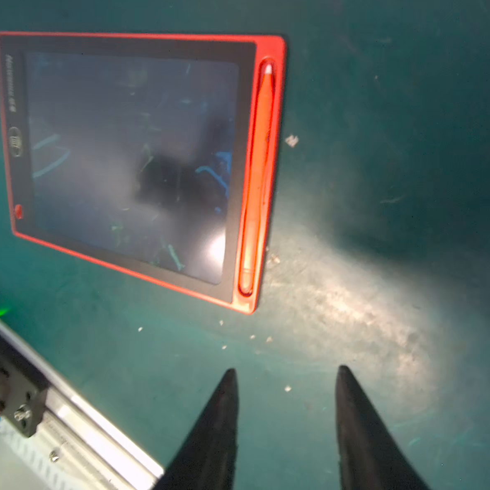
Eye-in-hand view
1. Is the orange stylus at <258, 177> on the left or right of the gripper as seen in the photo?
Left
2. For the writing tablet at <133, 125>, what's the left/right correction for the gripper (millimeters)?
Left by 102 mm
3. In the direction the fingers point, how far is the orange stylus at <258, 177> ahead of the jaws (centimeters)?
9.0 cm
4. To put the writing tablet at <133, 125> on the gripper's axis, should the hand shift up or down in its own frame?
Up
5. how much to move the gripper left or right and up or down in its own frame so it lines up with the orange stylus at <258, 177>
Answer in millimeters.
Left by 18 mm, up by 43 mm
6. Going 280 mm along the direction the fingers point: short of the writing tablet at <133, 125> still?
No
